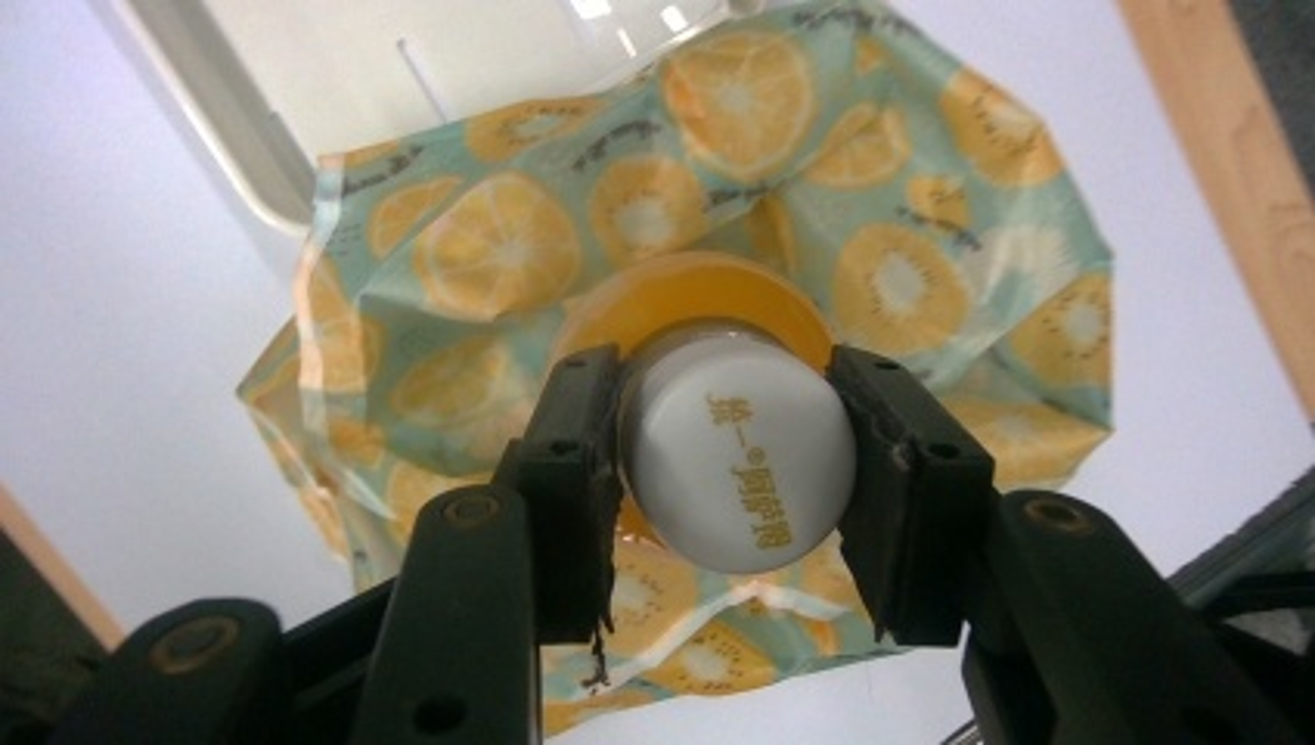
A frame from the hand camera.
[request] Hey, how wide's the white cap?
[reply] around 3.0 centimeters
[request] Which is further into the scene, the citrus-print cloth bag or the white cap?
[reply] the citrus-print cloth bag
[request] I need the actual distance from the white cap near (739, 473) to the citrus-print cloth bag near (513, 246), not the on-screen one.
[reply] around 12.1 centimeters
